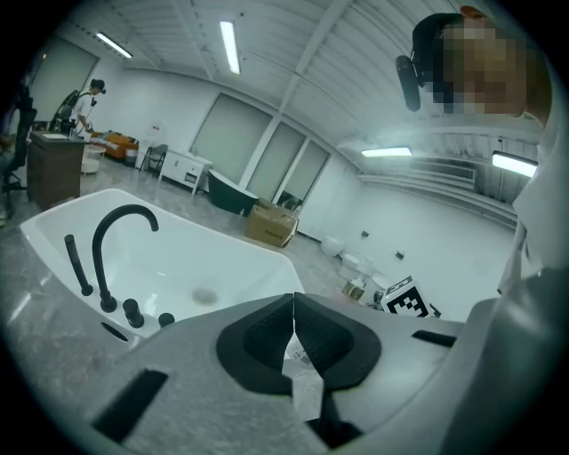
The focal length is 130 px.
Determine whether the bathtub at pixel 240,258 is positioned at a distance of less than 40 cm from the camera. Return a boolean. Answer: false
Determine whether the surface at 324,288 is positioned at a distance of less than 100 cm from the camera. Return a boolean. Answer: false
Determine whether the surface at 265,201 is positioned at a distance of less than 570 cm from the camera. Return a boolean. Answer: true
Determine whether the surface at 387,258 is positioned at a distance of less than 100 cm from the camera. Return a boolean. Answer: false
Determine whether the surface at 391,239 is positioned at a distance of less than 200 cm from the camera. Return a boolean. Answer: false
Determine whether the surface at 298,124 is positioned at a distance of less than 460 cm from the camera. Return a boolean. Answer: true
